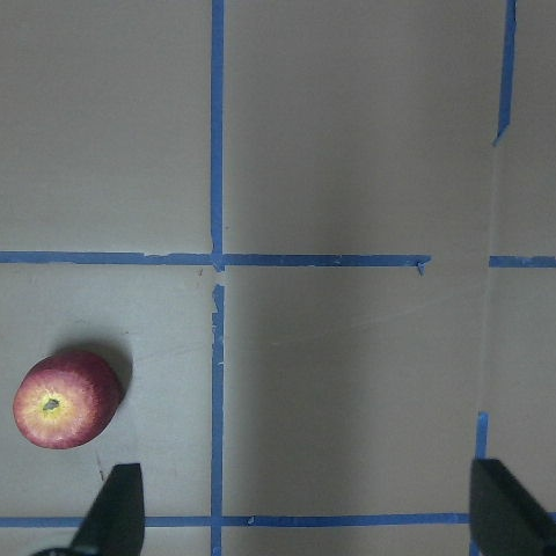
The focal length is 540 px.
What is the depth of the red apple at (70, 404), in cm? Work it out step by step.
Actual span ≈ 7.3 cm
Opposite edges: (33, 367), (99, 432)
Apparent span = √((99 - 33)² + (432 - 367)²) = 93 px
Distance from the camera = focal length × actual span / apparent span = 540 × 7.3 / 93 = 42.4 cm
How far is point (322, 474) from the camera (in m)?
0.486
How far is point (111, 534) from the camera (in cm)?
11.8
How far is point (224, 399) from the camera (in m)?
0.475
